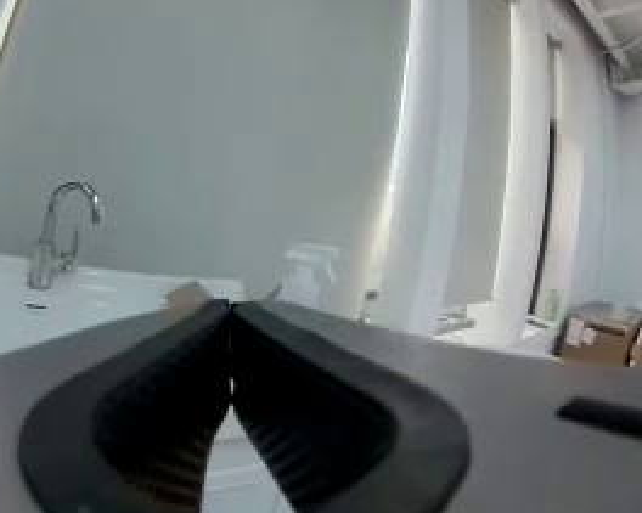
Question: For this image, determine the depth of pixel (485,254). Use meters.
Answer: The depth is 2.255 meters.

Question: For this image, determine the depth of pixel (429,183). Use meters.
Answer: The depth is 1.562 meters.

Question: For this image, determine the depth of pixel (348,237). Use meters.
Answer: The depth is 1.533 meters.

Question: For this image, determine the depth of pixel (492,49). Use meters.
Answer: The depth is 2.000 meters.

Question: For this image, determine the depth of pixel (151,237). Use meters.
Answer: The depth is 1.015 meters.

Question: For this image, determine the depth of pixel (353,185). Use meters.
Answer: The depth is 1.485 meters.

